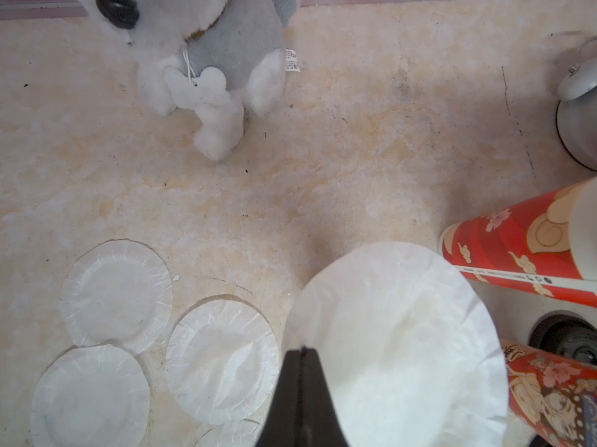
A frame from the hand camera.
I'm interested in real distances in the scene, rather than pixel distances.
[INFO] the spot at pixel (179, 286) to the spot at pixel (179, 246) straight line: 42 millimeters
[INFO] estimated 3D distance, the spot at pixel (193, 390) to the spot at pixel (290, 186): 233 millimeters
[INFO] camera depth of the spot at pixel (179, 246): 287 millimeters
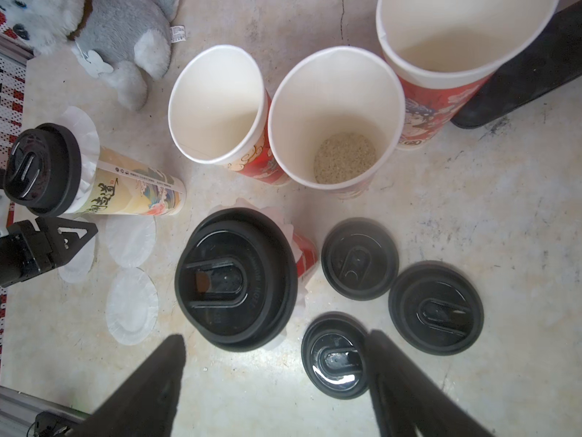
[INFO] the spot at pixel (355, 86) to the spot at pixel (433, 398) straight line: 178 millimeters
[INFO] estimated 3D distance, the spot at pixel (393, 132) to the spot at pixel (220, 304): 148 millimeters
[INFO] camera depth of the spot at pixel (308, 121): 219 millimeters
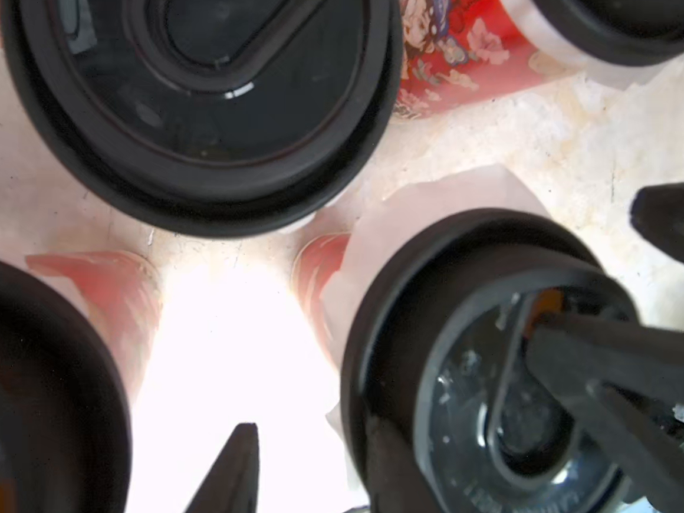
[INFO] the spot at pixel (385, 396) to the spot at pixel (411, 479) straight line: 21 millimeters
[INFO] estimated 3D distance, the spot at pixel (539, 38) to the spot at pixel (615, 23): 19 millimeters
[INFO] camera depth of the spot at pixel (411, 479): 80 millimeters
